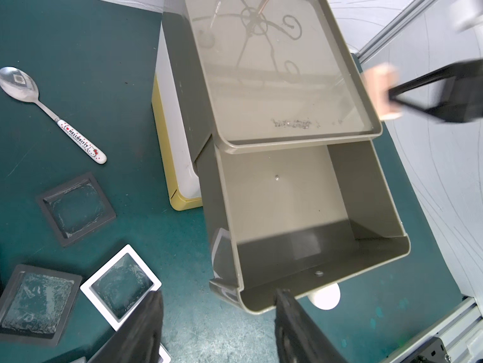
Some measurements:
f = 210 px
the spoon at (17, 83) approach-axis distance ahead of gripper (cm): 25
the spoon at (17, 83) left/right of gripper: left
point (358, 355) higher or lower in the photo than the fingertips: lower
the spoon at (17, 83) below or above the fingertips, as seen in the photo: above
